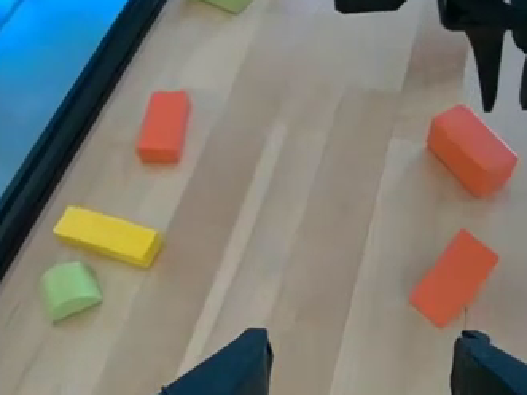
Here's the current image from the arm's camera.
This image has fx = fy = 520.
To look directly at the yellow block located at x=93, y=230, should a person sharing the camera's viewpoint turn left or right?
Left.
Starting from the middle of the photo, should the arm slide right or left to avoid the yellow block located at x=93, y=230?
Right.
